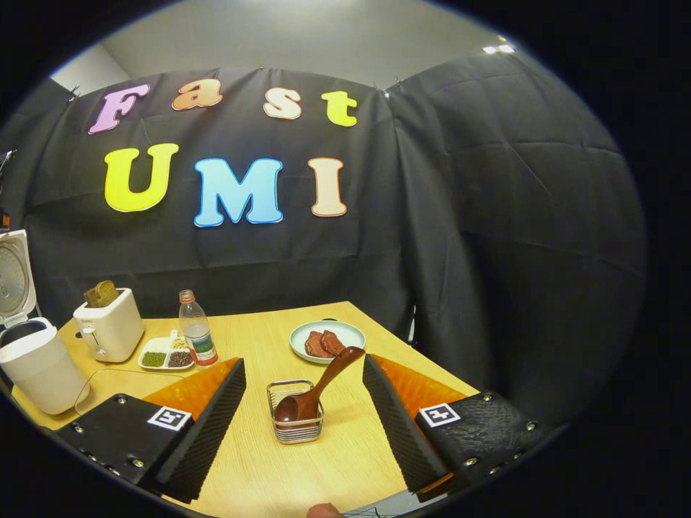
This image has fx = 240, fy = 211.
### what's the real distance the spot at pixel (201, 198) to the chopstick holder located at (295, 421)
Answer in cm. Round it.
87 cm or so.

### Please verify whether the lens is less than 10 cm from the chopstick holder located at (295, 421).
no

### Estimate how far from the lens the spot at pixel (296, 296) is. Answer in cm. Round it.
About 95 cm.

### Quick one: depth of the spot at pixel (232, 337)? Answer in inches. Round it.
It's roughly 23 in from the lens.

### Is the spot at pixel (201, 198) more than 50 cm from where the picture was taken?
yes

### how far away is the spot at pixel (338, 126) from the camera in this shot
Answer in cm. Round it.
97 cm or so.

